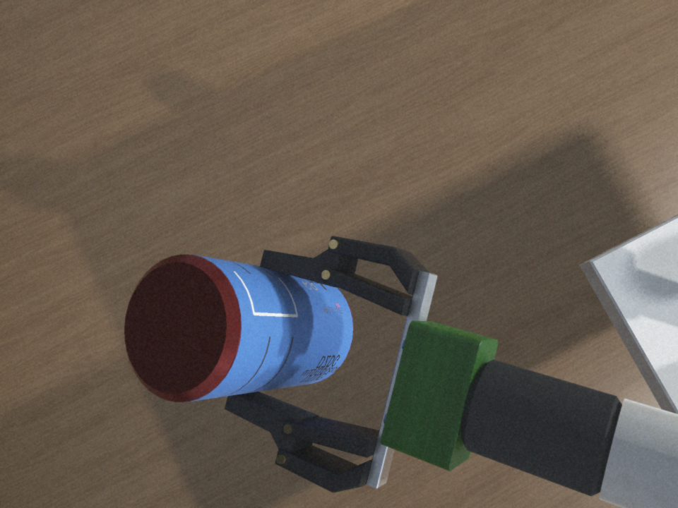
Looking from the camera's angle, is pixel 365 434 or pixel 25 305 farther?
pixel 25 305

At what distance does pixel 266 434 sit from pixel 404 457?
287 millimetres

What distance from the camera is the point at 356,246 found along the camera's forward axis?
0.30 m

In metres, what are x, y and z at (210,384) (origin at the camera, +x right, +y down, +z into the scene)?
(-0.055, 0.056, 0.272)

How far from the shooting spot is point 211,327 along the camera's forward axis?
27.2 centimetres

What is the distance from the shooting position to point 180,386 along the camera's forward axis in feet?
0.91

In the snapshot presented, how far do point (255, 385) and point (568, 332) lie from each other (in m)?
1.17

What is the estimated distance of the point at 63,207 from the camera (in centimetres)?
137.9

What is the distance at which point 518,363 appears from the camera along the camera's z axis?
52.58 inches

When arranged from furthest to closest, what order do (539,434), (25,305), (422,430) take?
(25,305) > (422,430) > (539,434)

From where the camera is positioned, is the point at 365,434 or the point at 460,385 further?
the point at 365,434

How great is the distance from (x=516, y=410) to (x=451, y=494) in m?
1.14

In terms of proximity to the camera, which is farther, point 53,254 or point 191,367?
point 53,254

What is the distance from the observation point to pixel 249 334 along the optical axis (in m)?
0.28

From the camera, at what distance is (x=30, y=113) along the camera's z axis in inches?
55.59

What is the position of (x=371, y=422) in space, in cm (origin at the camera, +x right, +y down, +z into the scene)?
(6.6, 35.0, 131.4)

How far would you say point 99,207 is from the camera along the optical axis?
138.0cm

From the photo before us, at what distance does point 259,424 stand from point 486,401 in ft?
0.38

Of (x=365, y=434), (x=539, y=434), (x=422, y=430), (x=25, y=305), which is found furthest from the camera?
(x=25, y=305)

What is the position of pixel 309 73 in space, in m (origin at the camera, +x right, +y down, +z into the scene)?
(-0.066, -0.409, 1.433)

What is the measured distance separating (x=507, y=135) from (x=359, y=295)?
1.21 metres

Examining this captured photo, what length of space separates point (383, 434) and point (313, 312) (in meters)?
0.08

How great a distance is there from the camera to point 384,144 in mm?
1408
